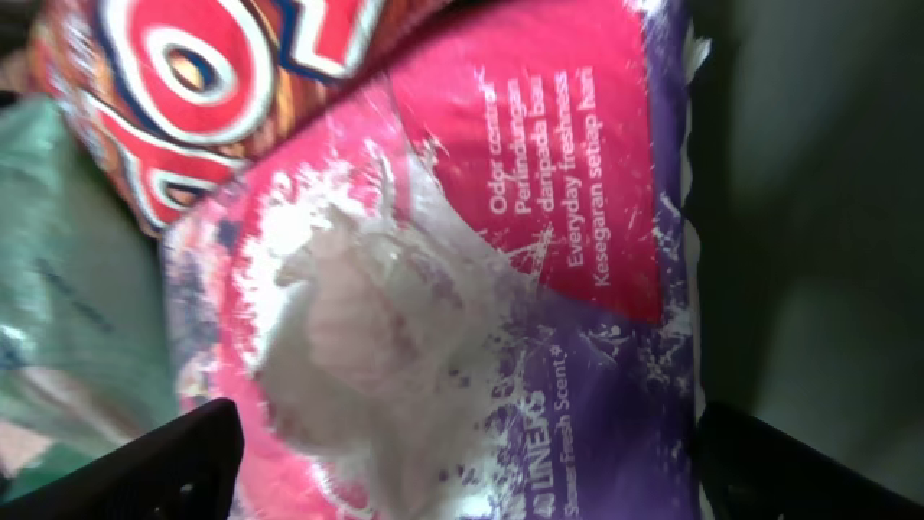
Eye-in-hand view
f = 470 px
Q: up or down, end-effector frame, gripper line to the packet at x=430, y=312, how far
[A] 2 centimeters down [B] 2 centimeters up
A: [B] 2 centimeters up
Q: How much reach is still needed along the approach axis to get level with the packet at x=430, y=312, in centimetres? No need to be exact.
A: 1 centimeter
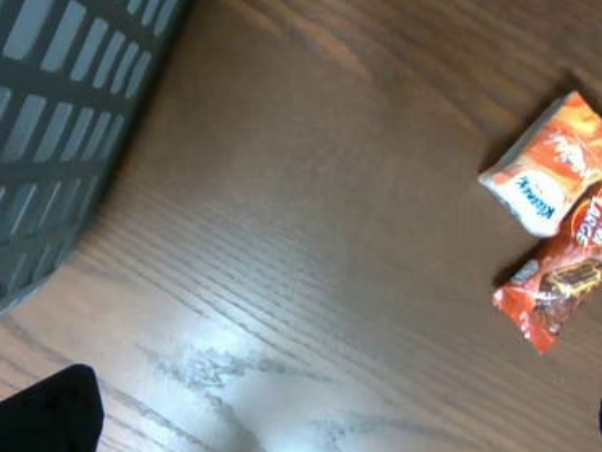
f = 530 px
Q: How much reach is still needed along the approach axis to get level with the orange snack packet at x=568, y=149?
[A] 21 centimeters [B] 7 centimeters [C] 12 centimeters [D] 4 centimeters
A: [A] 21 centimeters
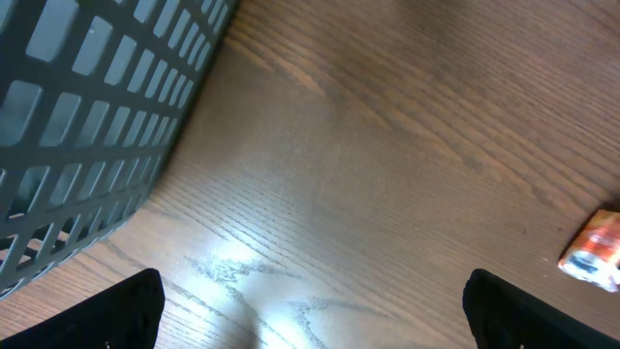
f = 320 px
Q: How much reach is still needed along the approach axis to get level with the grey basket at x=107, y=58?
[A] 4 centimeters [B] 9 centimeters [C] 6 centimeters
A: [B] 9 centimeters
